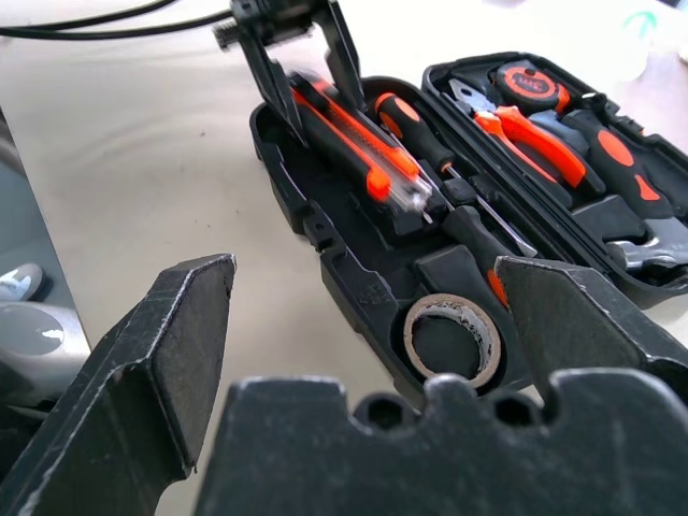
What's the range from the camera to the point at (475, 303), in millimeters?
Roughly 222 mm.
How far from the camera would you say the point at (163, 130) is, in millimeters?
Approximately 311 mm.
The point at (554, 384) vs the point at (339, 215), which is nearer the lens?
The point at (554, 384), I think.
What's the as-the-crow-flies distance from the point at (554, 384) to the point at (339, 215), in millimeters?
Around 211 mm, point to point.
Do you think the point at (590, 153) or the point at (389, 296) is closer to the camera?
The point at (389, 296) is in front.
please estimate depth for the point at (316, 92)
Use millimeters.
Depth: 285 mm.
